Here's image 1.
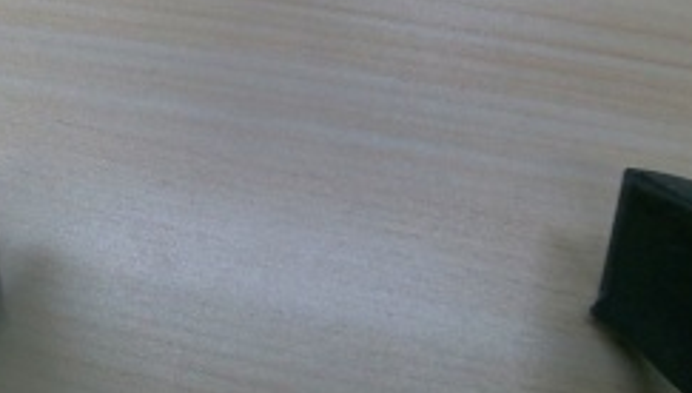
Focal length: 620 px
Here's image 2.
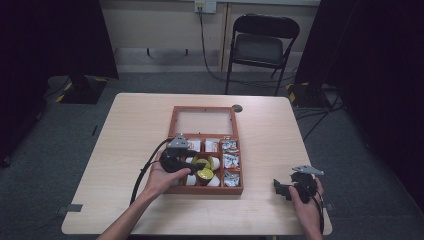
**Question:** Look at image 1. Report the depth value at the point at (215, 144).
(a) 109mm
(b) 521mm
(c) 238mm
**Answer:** (a)

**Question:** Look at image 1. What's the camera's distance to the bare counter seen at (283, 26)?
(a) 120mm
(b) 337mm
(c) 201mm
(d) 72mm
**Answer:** (a)

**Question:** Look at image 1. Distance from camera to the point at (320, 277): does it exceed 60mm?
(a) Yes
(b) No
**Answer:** (a)

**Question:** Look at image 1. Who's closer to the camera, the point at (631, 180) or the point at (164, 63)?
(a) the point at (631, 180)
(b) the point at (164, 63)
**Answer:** (a)

